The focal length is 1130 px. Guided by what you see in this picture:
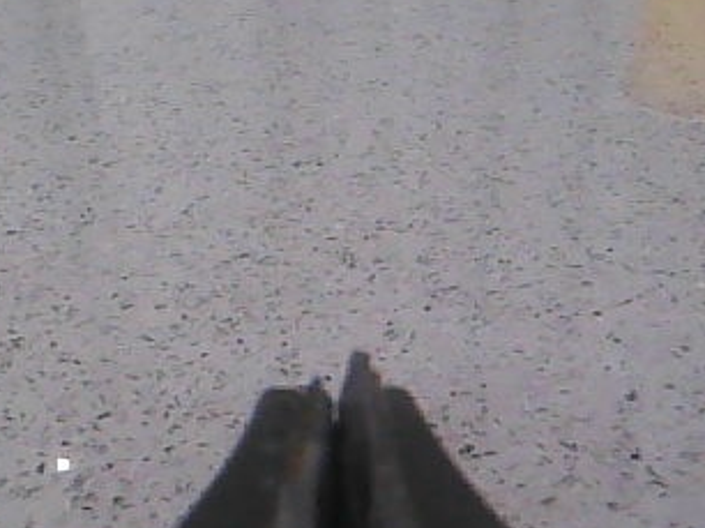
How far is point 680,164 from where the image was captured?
34.6 cm

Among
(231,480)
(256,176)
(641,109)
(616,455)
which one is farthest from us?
(641,109)

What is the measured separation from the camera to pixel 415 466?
0.331 feet

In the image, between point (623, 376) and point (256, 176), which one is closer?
point (623, 376)

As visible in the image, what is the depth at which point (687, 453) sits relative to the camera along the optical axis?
0.750 feet

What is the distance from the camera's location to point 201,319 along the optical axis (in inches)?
10.77

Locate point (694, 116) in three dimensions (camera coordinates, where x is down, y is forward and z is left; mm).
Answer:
(-50, 381, -115)

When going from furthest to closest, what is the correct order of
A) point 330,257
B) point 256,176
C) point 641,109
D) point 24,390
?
point 641,109, point 256,176, point 330,257, point 24,390

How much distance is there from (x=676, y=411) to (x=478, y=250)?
0.079 m

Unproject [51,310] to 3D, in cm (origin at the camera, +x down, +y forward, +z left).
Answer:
(1.1, 27.9, 7.4)

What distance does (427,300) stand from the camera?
0.916 ft

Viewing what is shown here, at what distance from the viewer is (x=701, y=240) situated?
0.304 meters

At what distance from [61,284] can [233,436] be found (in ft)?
0.266

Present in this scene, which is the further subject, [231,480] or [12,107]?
[12,107]

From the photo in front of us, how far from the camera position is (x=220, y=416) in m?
0.240

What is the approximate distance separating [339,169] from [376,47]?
116mm

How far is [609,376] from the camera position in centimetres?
25.1

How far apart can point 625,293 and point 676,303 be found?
12mm

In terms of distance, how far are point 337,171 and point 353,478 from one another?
244 millimetres

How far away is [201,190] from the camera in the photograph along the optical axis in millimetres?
337

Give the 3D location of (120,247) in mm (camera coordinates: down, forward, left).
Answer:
(-4, 307, 63)

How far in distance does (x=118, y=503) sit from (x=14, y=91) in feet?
0.774

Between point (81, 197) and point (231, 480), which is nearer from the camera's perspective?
point (231, 480)
